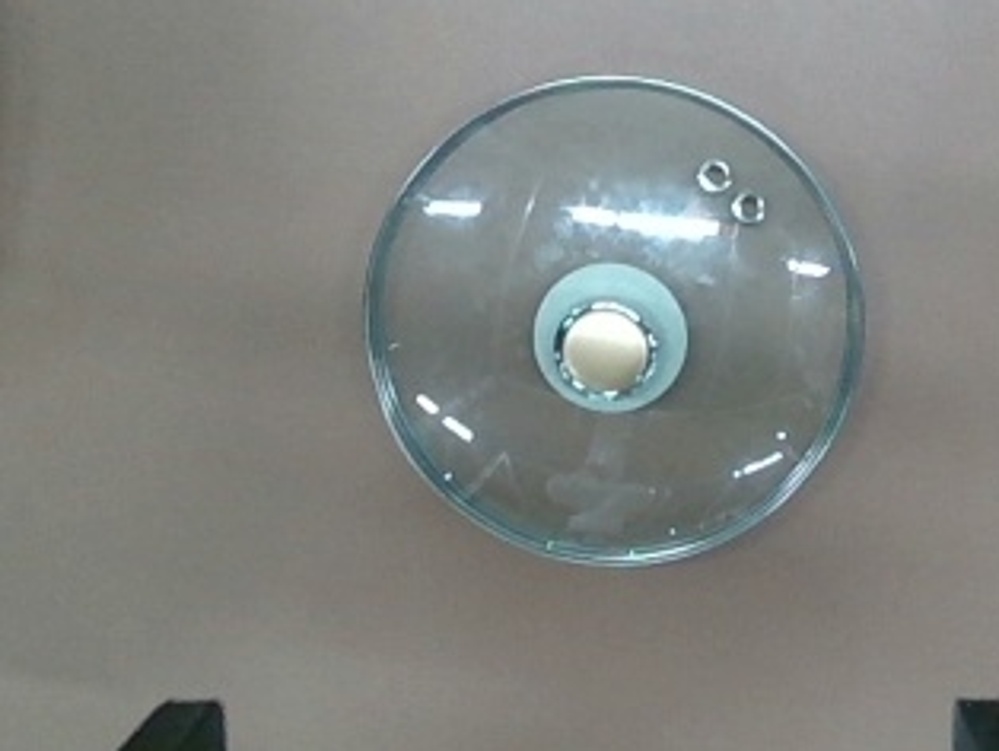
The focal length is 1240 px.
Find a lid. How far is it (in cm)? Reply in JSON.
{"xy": [615, 281], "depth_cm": 56.0}
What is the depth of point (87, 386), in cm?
60.8
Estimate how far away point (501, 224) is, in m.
0.591
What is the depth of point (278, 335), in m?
0.602
